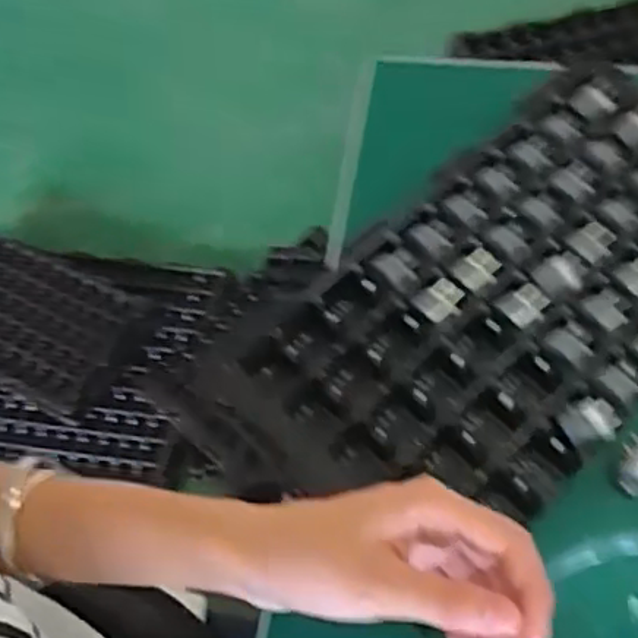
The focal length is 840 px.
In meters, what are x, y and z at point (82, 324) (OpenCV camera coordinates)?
(-0.380, 0.009, 1.413)

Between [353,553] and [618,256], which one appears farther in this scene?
[618,256]

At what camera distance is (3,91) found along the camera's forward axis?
6.221 ft

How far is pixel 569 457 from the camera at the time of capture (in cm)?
43.9

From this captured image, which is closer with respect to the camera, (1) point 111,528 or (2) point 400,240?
(1) point 111,528

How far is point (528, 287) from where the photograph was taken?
19.62 inches

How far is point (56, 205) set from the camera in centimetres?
181.5

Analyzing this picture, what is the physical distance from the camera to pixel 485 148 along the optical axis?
55.5 centimetres

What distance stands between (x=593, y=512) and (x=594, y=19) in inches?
34.26

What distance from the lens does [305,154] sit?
189.9 centimetres

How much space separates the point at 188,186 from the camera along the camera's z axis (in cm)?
198.8

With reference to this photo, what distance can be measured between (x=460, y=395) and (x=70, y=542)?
0.215m

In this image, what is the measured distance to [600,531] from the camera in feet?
1.419

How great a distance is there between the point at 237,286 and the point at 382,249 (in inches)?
37.10

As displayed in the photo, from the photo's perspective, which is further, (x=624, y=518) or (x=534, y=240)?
(x=534, y=240)

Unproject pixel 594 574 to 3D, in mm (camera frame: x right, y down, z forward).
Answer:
(143, 132, 422)

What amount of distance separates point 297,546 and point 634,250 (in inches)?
11.62

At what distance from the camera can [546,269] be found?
19.74 inches

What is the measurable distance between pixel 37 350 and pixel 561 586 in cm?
113.2

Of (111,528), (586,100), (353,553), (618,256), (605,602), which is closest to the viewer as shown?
(353,553)

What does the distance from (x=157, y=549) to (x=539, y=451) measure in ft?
0.680

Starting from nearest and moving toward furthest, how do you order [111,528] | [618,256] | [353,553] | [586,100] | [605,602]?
[353,553] < [111,528] < [605,602] < [618,256] < [586,100]

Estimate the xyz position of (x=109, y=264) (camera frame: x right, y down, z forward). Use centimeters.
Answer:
(-35.6, -9.4, 148.6)
